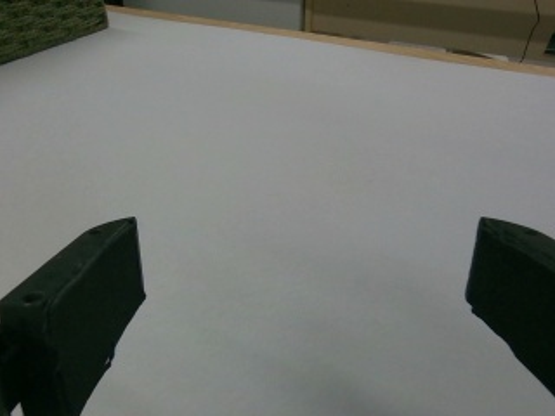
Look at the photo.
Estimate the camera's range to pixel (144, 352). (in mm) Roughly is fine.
The z-distance from the camera to pixel (144, 352) is 137 millimeters.
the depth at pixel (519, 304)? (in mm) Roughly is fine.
The estimated depth of pixel (519, 304) from the camera is 79 millimeters.
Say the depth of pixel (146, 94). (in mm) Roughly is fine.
From the lens, pixel (146, 94) is about 307 millimeters away.
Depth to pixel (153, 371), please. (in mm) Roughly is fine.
Measured from the camera, pixel (153, 371) is 132 millimeters away.
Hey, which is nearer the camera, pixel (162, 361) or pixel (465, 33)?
Of the two, pixel (162, 361) and pixel (465, 33), the one nearest the camera is pixel (162, 361).
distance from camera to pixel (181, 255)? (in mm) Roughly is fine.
The camera depth at pixel (181, 255) is 174 millimeters.
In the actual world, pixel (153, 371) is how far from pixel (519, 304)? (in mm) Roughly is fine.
The vector from pixel (153, 371) to pixel (519, 304) has a length of 115 millimeters.
